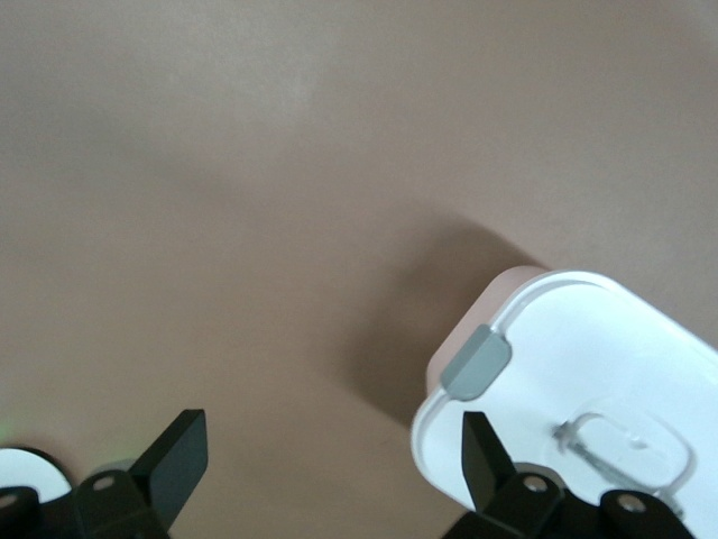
How far from the camera would you say the point at x=92, y=489 is? Roughly is fine. Tell me briefly.
Answer: Around 103 millimetres.
How far from the camera would you say the point at x=588, y=36 is? Roughly is fine. Tell me briefly.
Answer: Around 425 millimetres.
How far from the camera would you say the point at x=171, y=430 is? Roughly is fine. Tell me briefly.
Answer: Around 133 millimetres.
How far from the camera would you say the point at x=104, y=256 is? Roughly is fine. Tell me briefly.
Answer: Around 502 millimetres.
How far from the camera would you say the point at x=163, y=364 is? Roughly is fine. Tell me briefly.
Answer: Around 529 millimetres.
How far from the camera would you say the point at x=75, y=327 is? Roughly is fine. Tell me briefly.
Answer: Around 525 millimetres.
Let me know whether the point at x=274, y=264 is farther from the camera than 300 millimetres. Write 1 for yes and 0 for no.
Answer: 1
